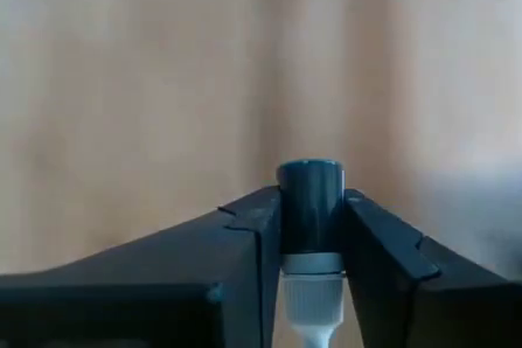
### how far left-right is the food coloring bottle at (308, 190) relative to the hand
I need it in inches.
Left 0.1 inches.

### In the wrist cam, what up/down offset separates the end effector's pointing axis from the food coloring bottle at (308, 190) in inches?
Up 0.4 inches.

